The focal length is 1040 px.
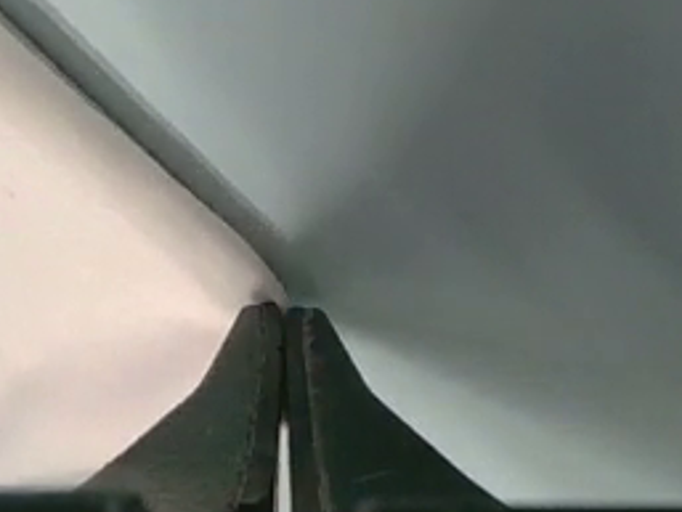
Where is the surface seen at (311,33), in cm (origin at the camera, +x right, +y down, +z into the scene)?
(-0.3, -2.4, 10.9)

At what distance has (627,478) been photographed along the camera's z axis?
5.37 inches

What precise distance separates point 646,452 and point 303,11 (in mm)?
68

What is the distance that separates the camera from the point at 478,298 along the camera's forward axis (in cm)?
12.7

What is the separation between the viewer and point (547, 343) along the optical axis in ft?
0.41

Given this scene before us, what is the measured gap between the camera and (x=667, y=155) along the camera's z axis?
9.3cm

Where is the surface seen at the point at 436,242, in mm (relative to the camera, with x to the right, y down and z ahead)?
(11, -2, 123)

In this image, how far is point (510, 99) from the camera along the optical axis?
9.9 centimetres

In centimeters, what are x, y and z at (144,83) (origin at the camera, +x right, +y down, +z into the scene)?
(-2.6, -2.3, 13.7)

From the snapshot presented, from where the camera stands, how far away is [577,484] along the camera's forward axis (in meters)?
0.15

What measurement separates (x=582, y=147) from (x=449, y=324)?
0.139 feet

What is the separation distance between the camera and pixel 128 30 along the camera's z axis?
13.0 centimetres

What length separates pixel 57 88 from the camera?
15.7 centimetres

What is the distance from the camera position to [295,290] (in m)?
0.15

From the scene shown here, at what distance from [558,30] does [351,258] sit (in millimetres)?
55

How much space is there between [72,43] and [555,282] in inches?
2.89

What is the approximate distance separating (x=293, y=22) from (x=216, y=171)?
38 millimetres
